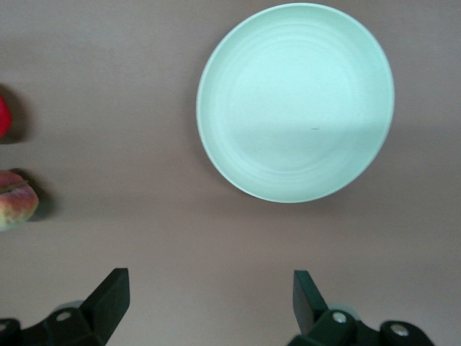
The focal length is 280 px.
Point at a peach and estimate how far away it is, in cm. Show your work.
Position in the image: (15, 199)
Endpoints: (19, 176), (19, 225)
Span in pixels = 225 - 176 = 49 px
Physical span ≈ 6.5 cm
Depth = focal length · physical span / span in pixels = 280 · 6.5 / 49 = 37.1 cm
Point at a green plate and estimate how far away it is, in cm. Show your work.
Position in the image: (295, 101)
Endpoints: (196, 103), (394, 103)
Span in pixels = 394 - 196 = 198 px
Physical span ≈ 22.6 cm
Depth = focal length · physical span / span in pixels = 280 · 22.6 / 198 = 32.0 cm
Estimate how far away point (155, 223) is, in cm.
39.7
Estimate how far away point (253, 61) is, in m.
0.325
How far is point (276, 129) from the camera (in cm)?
35.0
